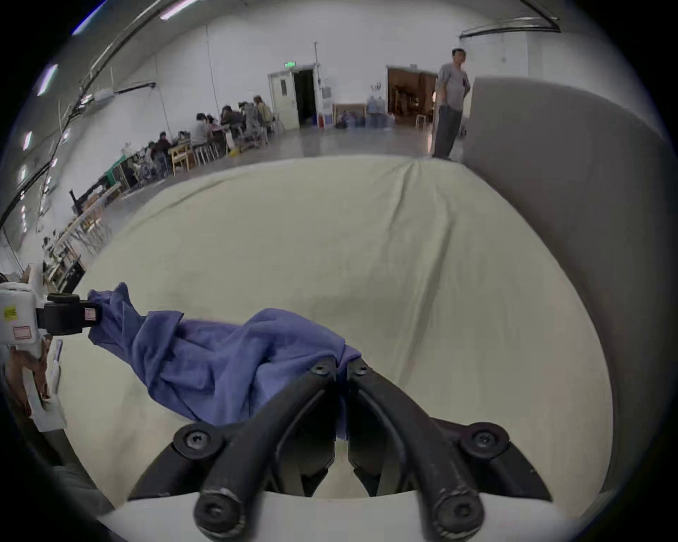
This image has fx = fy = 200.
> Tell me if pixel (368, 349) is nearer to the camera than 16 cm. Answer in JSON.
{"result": false}
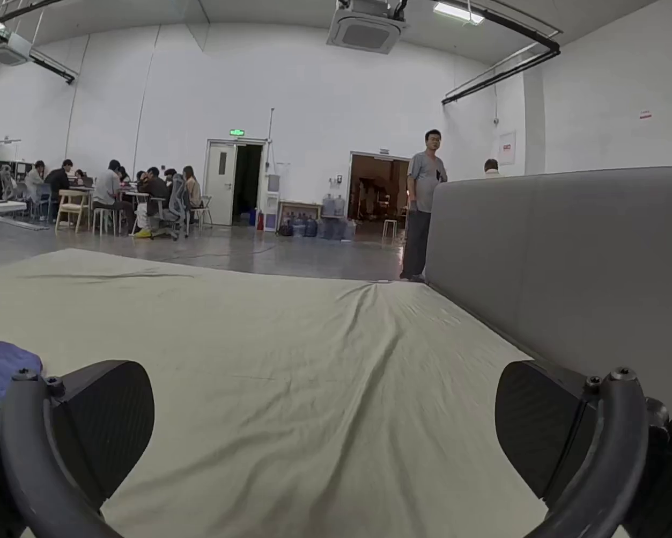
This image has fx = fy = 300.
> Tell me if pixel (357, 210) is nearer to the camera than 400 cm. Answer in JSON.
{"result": false}
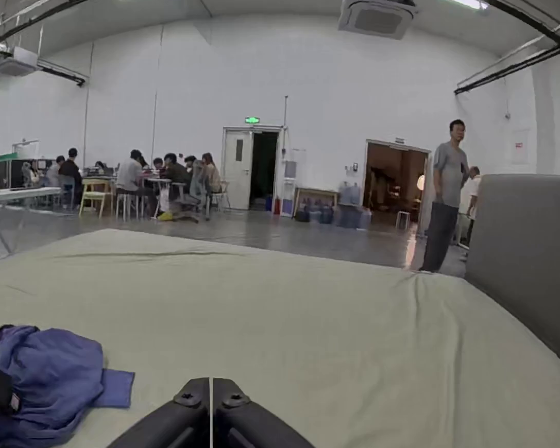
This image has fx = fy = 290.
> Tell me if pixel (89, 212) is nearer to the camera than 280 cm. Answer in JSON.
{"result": false}
